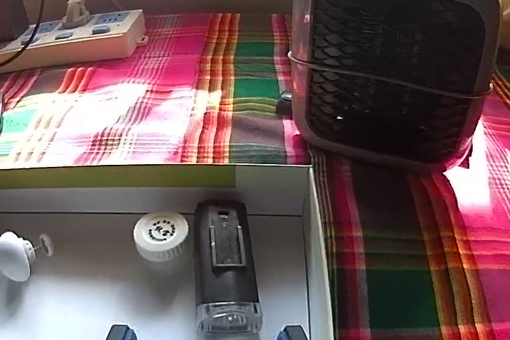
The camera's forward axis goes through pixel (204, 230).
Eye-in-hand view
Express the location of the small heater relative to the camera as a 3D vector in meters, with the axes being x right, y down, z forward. 0.098, -0.101, 0.182
